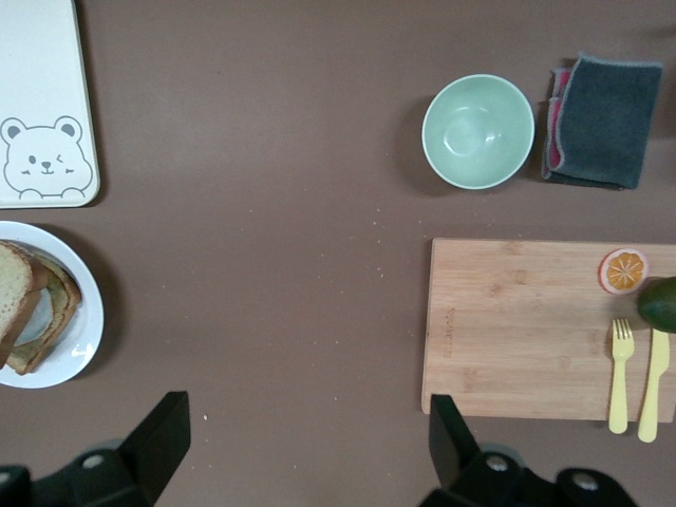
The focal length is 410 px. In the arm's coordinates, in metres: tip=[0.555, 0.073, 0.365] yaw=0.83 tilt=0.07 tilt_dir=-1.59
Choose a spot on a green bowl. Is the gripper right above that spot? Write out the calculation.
Green bowl: at (480, 121)
Going straight down, the gripper lands at: (344, 255)
Error right in the picture ≈ 0.159 m
Error up in the picture ≈ 0.159 m
Picture right, in the arm's axes = (cos(yaw), sin(yaw)) = (cos(0.83), sin(0.83)) = (0.675, 0.738)
Picture up, in the arm's axes = (-sin(yaw), cos(yaw)) = (-0.738, 0.675)
Move = error right * picture right + error up * picture up = 0.159 * (0.675, 0.738) + 0.159 * (-0.738, 0.675) = (-0.010, 0.225) m
Goal = tip + move = (0.555, 0.073) + (-0.010, 0.225) = (0.545, 0.298) m
Length of the move = sqrt((-0.010)^2 + 0.225^2) = 0.225 m
Lined up (within 0.02 m)? 0.225 >= 0.02, so no
